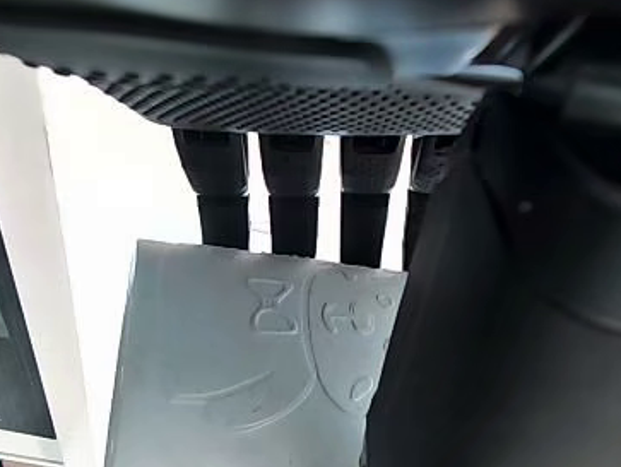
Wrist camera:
Operator: i need the depth for the spot at pixel x=190, y=89
Robot: 76 mm
Operator: Give me the depth of the spot at pixel x=226, y=180.
Robot: 129 mm
Operator: Estimate the camera's range to the spot at pixel x=86, y=170.
Robot: 332 mm
